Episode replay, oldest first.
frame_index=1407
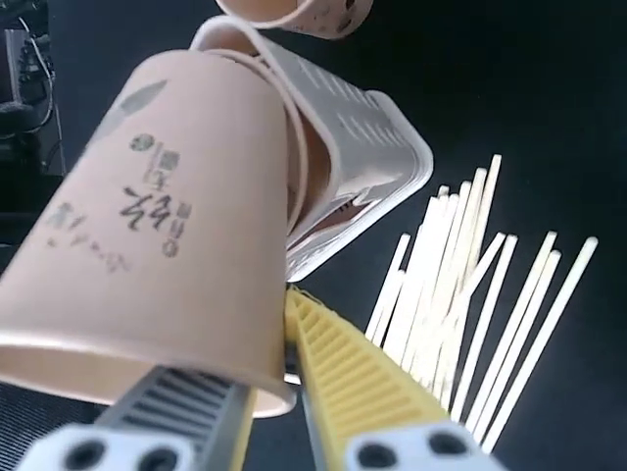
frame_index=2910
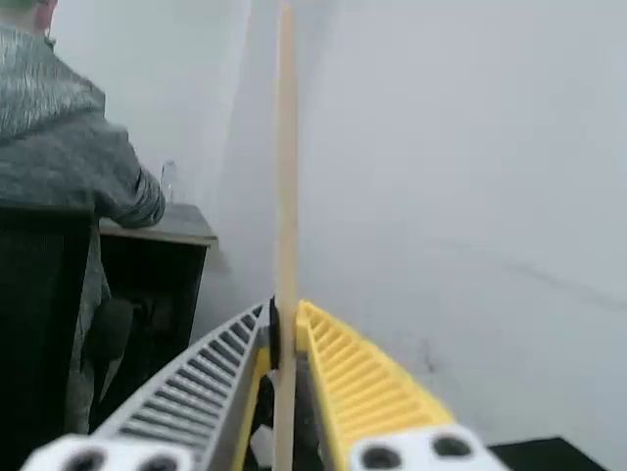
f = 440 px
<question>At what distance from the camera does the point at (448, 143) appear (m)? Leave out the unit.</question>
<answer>0.742</answer>
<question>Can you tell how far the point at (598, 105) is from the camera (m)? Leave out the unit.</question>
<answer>0.548</answer>
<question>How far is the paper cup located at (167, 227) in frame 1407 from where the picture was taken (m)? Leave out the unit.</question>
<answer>0.136</answer>
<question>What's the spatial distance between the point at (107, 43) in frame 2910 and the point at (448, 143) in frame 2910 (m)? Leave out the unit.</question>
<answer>1.169</answer>
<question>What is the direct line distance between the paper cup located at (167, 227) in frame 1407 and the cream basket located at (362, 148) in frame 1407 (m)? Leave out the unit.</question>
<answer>0.086</answer>
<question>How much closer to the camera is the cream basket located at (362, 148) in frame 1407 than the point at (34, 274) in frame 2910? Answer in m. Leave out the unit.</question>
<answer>0.391</answer>
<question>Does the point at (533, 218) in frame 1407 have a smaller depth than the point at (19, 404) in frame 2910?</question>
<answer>yes</answer>
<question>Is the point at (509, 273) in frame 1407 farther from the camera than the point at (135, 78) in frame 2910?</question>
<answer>no</answer>
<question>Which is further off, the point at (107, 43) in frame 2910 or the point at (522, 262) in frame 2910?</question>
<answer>point at (107, 43) in frame 2910</answer>
